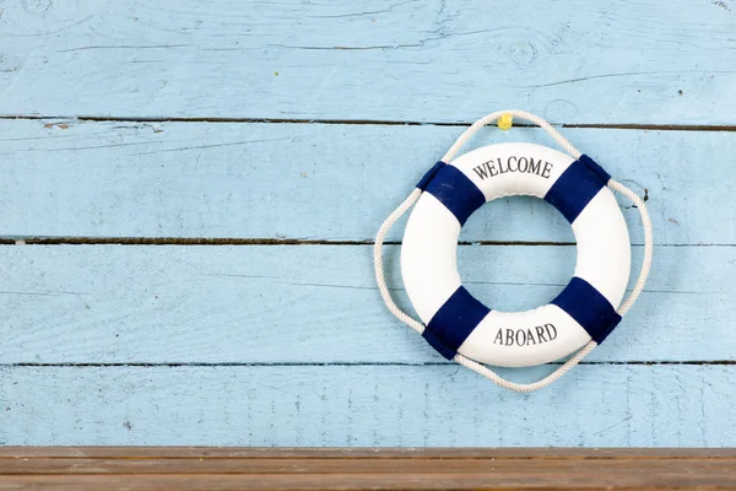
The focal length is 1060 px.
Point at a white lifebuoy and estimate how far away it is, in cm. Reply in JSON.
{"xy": [515, 328], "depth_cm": 75.8}
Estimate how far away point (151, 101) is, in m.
0.792
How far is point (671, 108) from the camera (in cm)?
80.2
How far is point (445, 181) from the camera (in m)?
0.768
